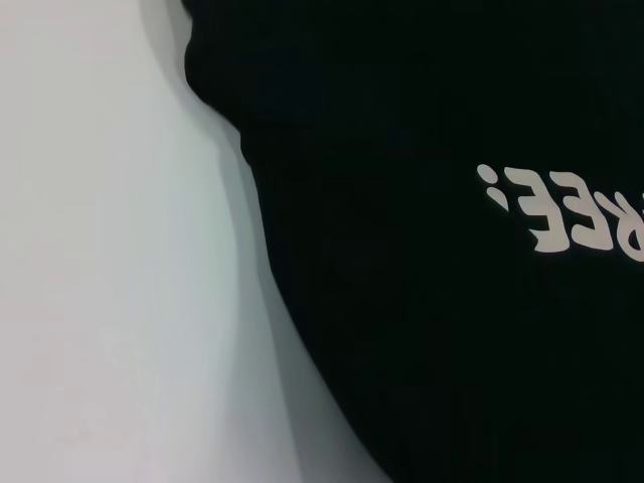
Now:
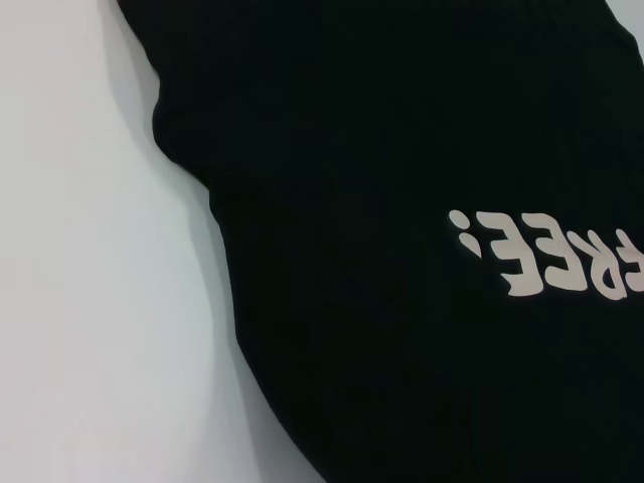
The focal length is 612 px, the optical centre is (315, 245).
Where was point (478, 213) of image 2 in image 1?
[506, 169]
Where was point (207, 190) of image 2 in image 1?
[238, 132]
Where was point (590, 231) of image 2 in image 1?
[617, 193]
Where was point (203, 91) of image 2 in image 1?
[235, 33]
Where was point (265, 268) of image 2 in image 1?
[295, 209]
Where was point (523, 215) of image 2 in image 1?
[551, 174]
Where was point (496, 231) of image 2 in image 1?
[524, 188]
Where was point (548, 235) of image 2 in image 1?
[576, 194]
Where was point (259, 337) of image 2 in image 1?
[288, 275]
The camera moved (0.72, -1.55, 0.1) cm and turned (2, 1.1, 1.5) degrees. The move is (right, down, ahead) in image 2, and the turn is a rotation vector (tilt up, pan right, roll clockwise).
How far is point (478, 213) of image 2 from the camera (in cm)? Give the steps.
Match in image 1: (506, 169)
Lens distortion: small
Corrected for the turn = (506, 169) rotated by (-2, -1.1, -1.5) degrees = (491, 186)
Shift in y = 186 - 213 = -27 px
Pixels from centre = 186 - 245 = -59 px
Depth = (focal length × move down - pixels from centre × move ahead) / shift = (612 × (-1.55) - (-59) × 0.1) / (-27) = (-948.6 - (-5.9)) / (-27) = -942.7 / (-27) = 34.9 cm
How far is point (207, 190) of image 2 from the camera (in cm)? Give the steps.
Match in image 1: (238, 132)
Lens distortion: small
Corrected for the turn = (238, 132) rotated by (-2, -1.1, -1.5) degrees = (224, 156)
Shift in y = 156 - 190 = -34 px
Pixels from centre = 156 - 245 = -89 px
Depth = (focal length × move down - pixels from centre × move ahead) / shift = (612 × (-1.55) - (-89) × 0.1) / (-34) = (-948.6 - (-8.9)) / (-34) = -939.7 / (-34) = 27.6 cm
